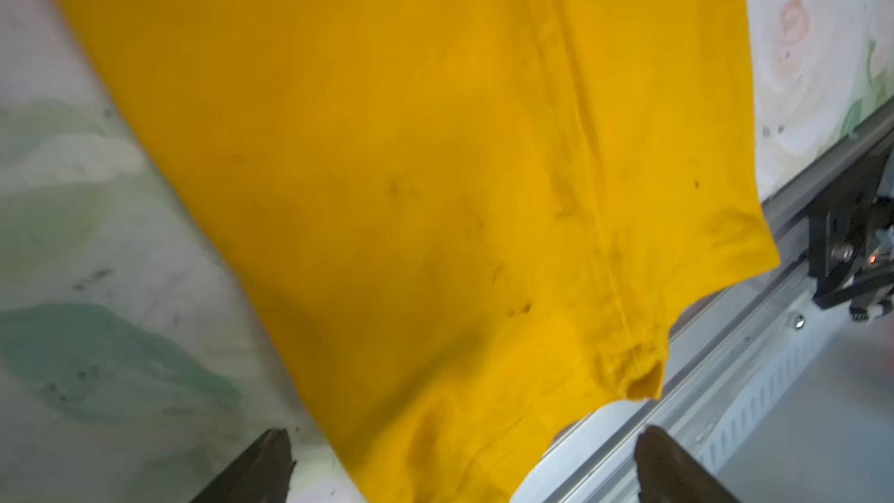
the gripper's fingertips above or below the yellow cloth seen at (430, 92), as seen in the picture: below
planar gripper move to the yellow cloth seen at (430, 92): left by 0.3 inches, up by 2.8 inches
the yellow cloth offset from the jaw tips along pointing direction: 2.0 inches
